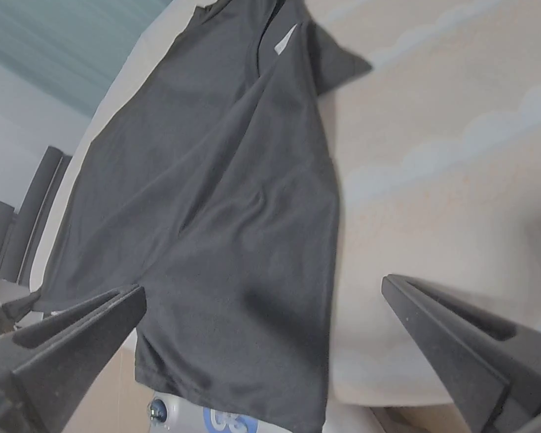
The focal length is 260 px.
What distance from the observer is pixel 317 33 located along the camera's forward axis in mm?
159

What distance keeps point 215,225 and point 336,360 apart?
10.1cm

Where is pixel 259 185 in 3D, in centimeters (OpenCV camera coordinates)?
(-0.7, -1.8, 15.1)

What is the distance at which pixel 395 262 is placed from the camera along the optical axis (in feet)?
0.321

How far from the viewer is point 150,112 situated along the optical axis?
0.327 m

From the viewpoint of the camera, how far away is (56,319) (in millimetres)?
58

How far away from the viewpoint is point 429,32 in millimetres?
108

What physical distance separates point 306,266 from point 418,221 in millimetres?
52

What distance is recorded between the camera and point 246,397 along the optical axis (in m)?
0.116

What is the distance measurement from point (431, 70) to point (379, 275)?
0.103 metres

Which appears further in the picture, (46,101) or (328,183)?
(46,101)

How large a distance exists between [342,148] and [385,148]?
0.023 m

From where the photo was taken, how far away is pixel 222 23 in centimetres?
27.9

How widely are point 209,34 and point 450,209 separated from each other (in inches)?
14.15

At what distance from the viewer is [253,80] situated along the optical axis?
19.3 centimetres

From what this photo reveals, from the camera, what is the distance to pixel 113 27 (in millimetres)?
1296

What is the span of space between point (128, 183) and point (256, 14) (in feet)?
0.828

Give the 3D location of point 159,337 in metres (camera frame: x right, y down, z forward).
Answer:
(-0.072, 0.083, 0.160)

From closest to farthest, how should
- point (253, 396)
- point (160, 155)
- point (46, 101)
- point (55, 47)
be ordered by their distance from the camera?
point (253, 396), point (160, 155), point (55, 47), point (46, 101)

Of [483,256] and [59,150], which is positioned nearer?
[483,256]

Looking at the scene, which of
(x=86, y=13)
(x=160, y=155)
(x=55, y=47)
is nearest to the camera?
(x=160, y=155)

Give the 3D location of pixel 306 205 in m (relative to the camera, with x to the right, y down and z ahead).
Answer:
(0.018, -0.005, 0.127)

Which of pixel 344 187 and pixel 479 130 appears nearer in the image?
pixel 479 130
